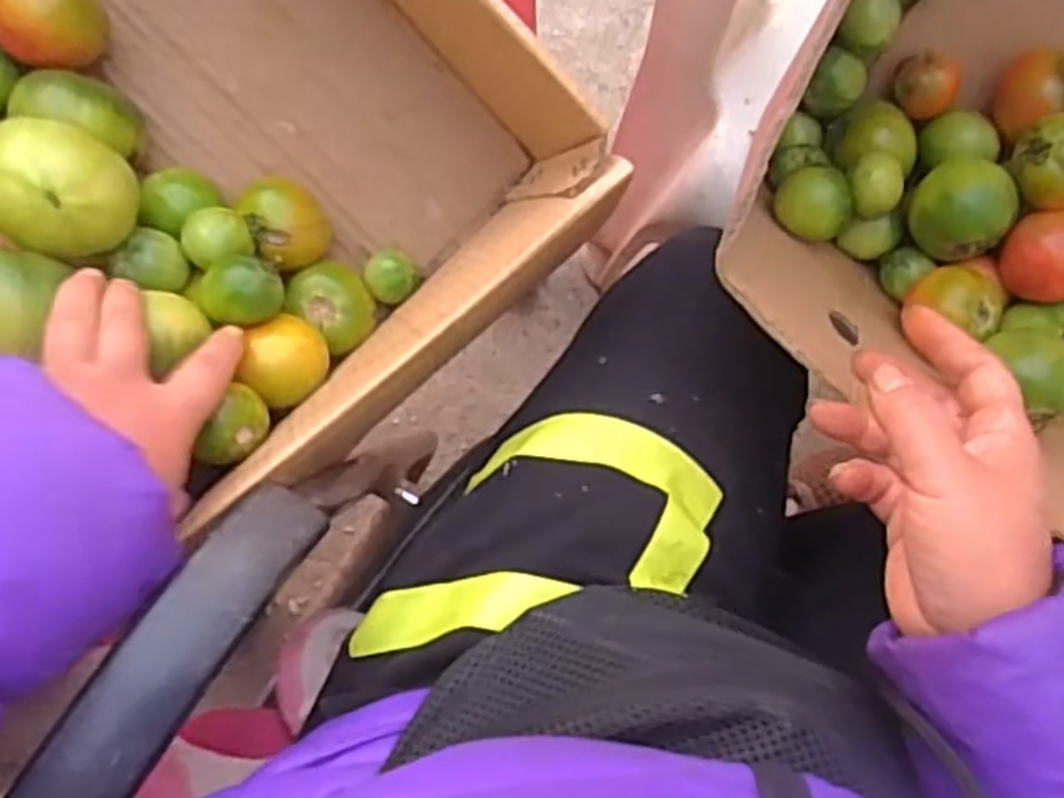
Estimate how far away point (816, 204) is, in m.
0.506
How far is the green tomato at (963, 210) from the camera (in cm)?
52.5
